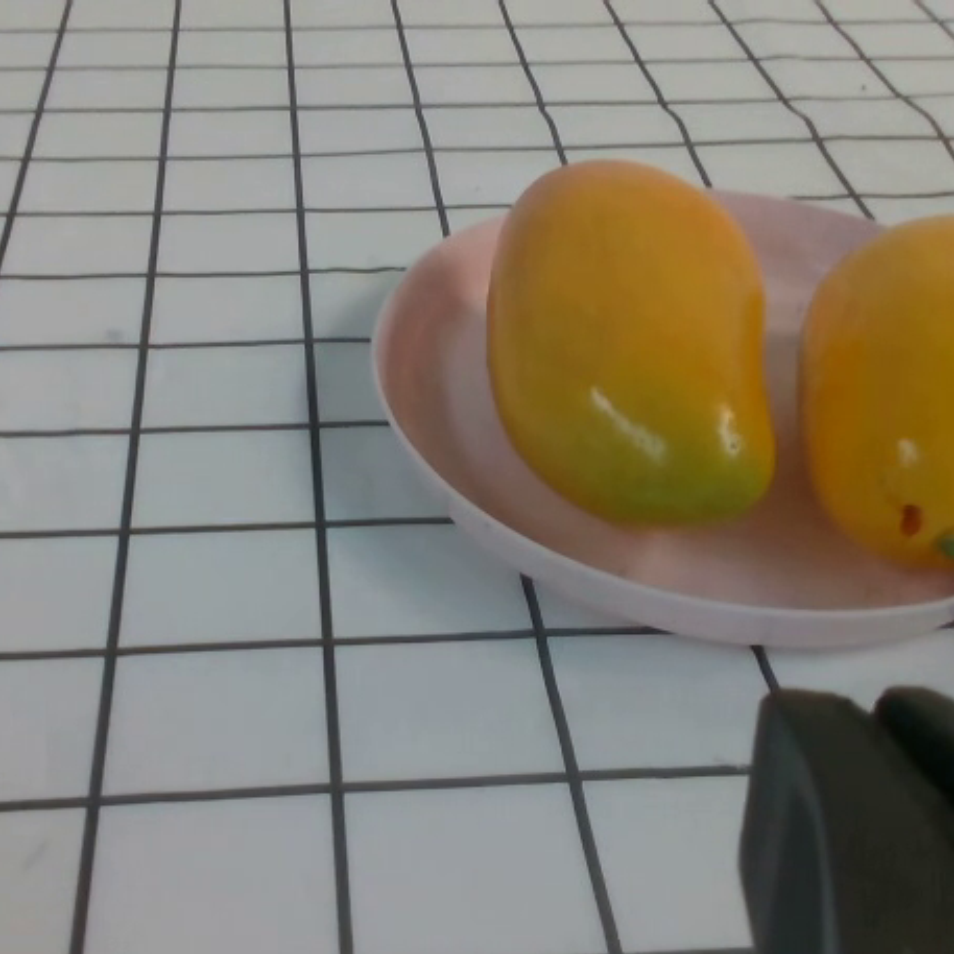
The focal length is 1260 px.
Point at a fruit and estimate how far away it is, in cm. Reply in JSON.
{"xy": [625, 282], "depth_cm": 29.1}
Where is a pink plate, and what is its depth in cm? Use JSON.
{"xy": [775, 575], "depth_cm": 30.1}
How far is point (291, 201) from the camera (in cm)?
43.8
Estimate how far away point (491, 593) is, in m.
0.299
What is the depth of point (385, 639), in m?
0.288
